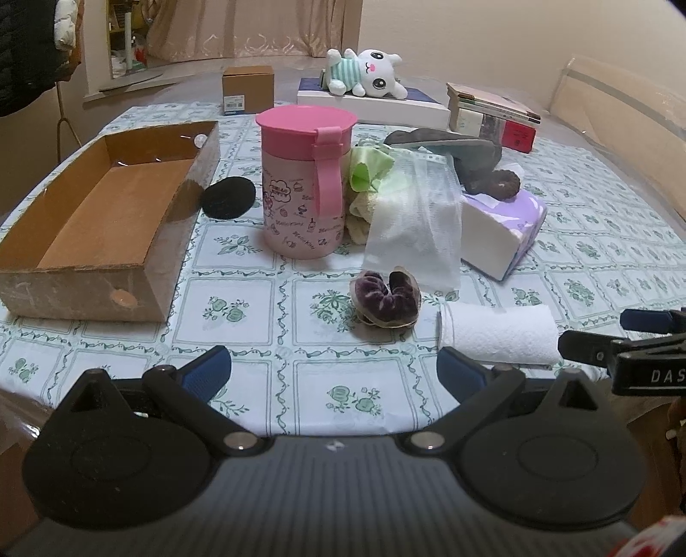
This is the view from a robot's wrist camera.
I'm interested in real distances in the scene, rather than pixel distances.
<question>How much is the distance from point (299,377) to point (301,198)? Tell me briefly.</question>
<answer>Estimated: 5.9 inches.</answer>
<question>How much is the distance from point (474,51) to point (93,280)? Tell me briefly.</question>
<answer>Estimated: 70.5 inches.</answer>
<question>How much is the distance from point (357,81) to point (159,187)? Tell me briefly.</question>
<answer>Estimated: 18.7 inches.</answer>
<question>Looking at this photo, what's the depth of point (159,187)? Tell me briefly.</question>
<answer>About 15.5 inches.</answer>
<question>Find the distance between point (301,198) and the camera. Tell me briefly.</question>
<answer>Roughly 10.8 inches from the viewpoint.</answer>
